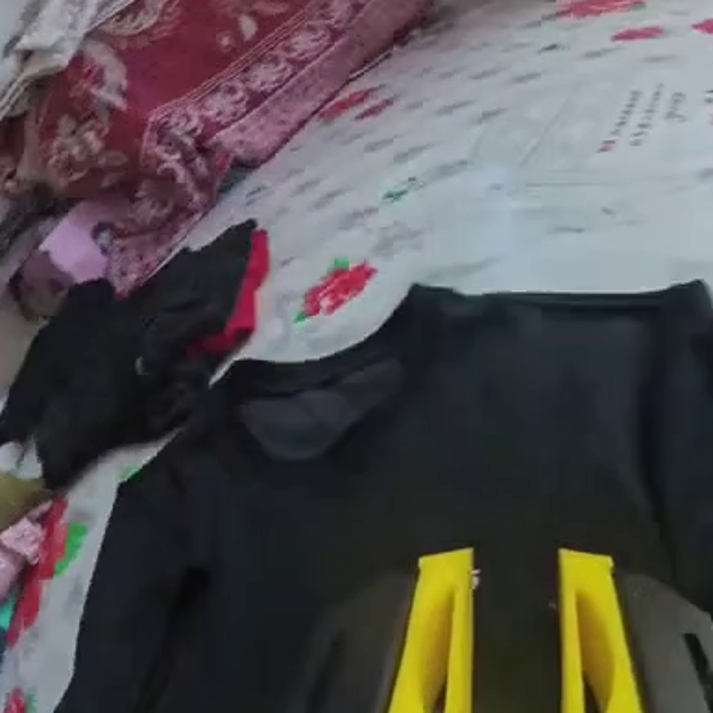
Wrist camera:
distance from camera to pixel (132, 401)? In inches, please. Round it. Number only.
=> 24
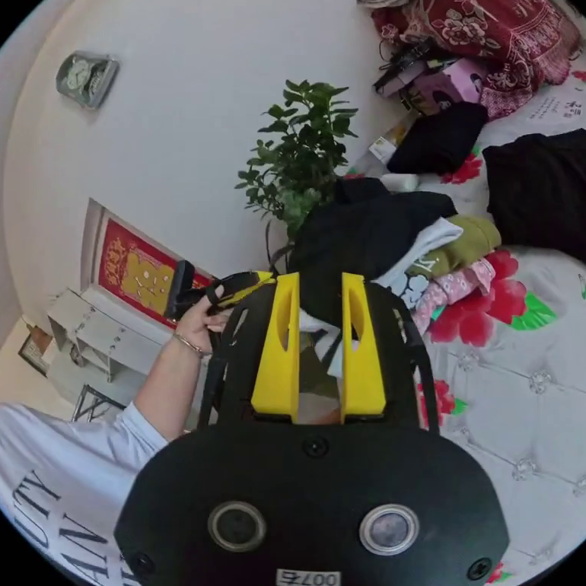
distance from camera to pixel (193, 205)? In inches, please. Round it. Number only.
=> 43
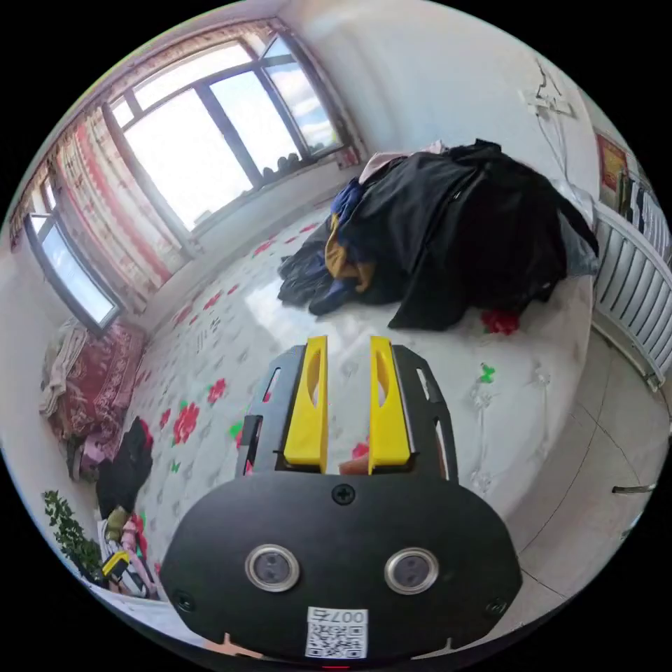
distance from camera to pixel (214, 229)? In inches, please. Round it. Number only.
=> 52
